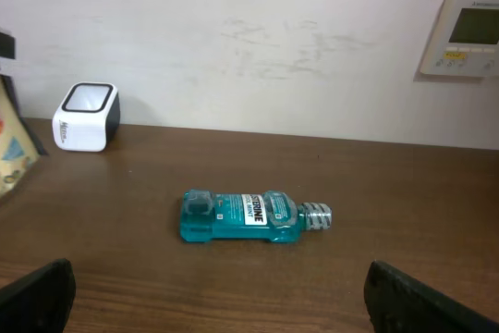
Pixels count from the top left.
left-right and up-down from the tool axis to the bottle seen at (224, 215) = 5 mm right, 117 mm down.
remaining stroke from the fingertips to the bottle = 207 mm.
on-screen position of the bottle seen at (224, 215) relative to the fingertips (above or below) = Above.
